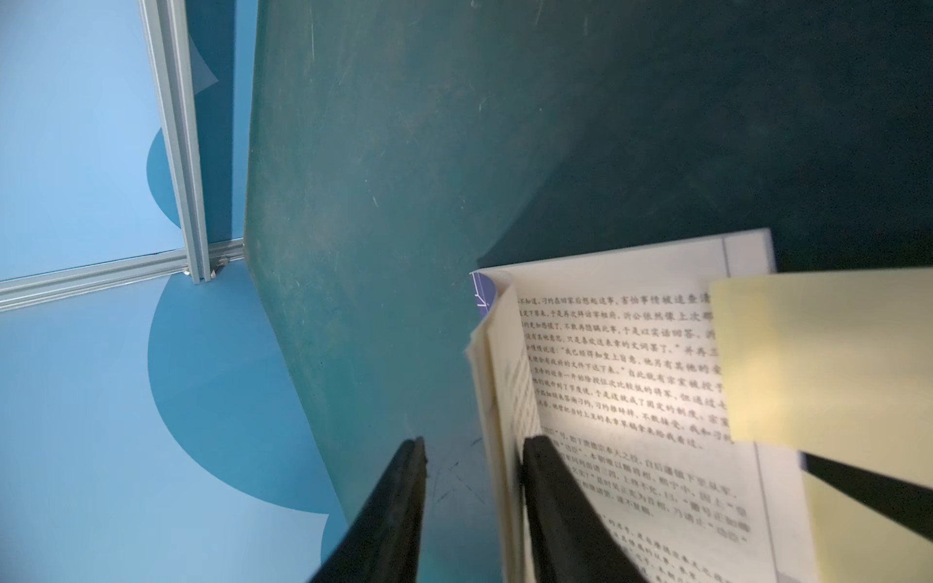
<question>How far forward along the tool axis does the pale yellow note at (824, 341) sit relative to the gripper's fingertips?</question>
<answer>1.6 centimetres</answer>
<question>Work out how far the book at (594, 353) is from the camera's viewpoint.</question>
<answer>15.1 centimetres</answer>
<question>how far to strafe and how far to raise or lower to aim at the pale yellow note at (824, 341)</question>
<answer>Right 10.4 centimetres / up 3.1 centimetres</answer>
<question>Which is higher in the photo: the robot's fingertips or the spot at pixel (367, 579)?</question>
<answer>The robot's fingertips</answer>
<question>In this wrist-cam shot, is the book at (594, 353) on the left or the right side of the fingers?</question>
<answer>Right</answer>
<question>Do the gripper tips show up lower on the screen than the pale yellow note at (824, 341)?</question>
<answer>Yes</answer>
